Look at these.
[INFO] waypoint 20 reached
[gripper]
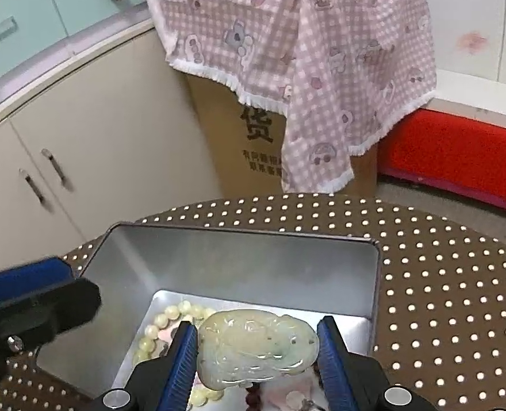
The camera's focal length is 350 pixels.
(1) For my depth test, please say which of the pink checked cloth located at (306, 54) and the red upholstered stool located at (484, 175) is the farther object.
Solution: The red upholstered stool.
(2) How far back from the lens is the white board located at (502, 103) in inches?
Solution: 37.0 inches.
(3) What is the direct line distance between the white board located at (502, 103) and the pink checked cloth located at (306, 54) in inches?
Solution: 30.6 inches.
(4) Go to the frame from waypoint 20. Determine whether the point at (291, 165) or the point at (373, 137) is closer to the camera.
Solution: The point at (291, 165).
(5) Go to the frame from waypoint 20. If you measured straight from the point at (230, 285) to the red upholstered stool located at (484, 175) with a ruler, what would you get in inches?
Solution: 45.2 inches.
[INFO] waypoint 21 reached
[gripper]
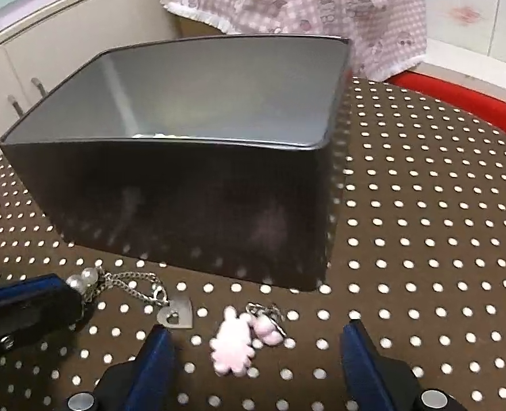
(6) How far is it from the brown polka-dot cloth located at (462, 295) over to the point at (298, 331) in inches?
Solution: 2.8 inches.
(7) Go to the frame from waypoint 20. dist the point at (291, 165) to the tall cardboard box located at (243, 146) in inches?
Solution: 13.2 inches.
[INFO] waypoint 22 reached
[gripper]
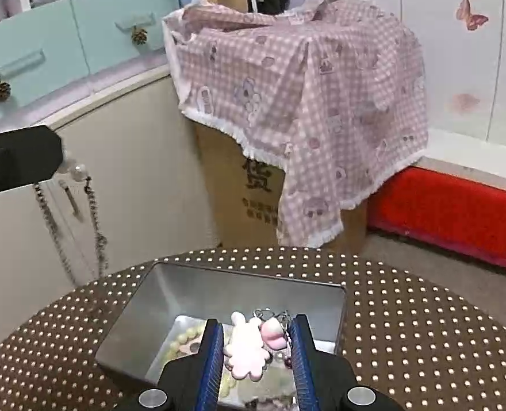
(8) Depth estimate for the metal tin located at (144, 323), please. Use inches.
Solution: 9.5 inches.
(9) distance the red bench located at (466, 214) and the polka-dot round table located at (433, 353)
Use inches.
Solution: 41.4 inches.
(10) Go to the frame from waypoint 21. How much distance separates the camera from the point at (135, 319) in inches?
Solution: 5.4 inches.
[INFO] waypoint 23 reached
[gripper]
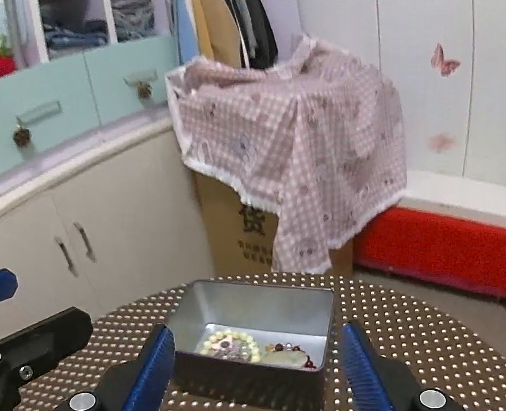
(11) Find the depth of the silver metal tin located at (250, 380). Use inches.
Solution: 10.3 inches.
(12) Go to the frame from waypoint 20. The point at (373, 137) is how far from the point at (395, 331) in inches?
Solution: 32.5 inches.
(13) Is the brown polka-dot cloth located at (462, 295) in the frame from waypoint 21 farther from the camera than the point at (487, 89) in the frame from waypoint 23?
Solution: No.
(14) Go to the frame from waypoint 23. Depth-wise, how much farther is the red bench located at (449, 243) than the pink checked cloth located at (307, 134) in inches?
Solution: 11.6 inches.
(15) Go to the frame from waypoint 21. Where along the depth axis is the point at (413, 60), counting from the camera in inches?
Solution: 40.2 inches.
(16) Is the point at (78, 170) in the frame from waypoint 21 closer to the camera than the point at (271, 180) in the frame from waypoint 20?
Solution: Yes.
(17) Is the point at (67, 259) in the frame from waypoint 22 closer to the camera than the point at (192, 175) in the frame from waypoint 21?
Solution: No.
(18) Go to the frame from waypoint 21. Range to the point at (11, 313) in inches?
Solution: 3.9 inches.
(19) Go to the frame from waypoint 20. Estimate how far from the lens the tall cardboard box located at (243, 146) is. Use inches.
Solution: 41.1 inches.
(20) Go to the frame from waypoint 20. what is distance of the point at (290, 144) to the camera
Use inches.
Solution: 28.5 inches.
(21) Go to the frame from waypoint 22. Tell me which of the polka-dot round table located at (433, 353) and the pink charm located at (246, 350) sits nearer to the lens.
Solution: The pink charm.
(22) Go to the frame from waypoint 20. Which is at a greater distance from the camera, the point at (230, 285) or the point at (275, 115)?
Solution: The point at (275, 115).
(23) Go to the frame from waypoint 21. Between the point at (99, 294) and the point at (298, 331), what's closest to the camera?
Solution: The point at (298, 331).
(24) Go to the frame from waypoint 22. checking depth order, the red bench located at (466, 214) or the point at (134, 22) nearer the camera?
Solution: The point at (134, 22).
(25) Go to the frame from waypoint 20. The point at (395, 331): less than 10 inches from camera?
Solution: Yes.
